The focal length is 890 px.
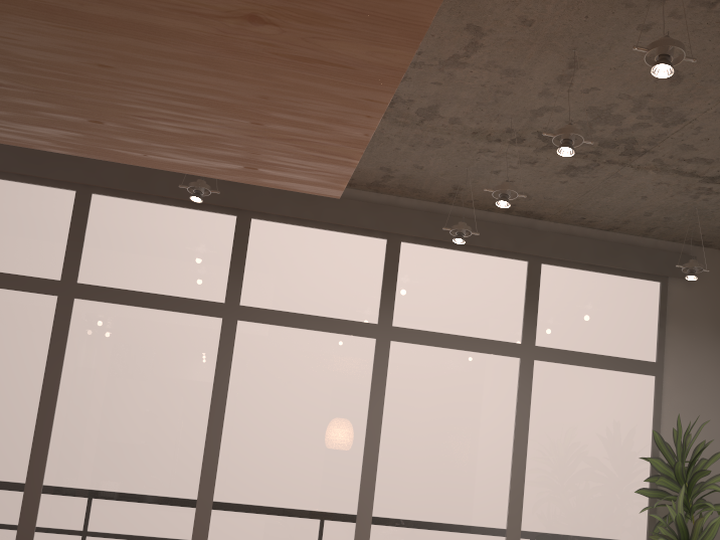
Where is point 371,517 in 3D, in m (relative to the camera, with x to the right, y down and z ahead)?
(0.07, 1.60, 5.68)

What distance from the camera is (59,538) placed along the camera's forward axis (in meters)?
5.36

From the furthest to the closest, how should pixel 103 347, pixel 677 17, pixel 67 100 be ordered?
pixel 103 347 > pixel 677 17 > pixel 67 100

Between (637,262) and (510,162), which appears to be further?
(637,262)

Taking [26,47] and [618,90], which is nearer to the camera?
[26,47]

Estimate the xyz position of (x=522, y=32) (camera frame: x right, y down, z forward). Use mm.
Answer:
(685, -996, 3762)

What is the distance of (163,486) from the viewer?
552cm

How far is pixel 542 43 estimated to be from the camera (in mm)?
3829

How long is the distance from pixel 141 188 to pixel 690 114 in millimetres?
3386

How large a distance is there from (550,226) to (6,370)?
3729 millimetres

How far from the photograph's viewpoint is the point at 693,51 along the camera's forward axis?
3.73 metres

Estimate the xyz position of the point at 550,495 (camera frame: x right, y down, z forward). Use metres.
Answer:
(1.29, 1.53, 5.91)

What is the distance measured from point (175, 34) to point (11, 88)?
82 centimetres

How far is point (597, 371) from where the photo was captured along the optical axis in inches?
242

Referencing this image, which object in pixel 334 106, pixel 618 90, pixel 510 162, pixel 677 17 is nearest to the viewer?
pixel 334 106

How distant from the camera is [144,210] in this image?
584 centimetres

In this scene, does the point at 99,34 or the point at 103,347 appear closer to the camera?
the point at 99,34

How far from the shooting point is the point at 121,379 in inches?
221

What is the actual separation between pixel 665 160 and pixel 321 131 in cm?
268

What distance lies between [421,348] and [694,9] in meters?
3.09

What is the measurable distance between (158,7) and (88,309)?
12.1 ft

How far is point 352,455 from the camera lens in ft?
18.9

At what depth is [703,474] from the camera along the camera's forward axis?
5.39 meters
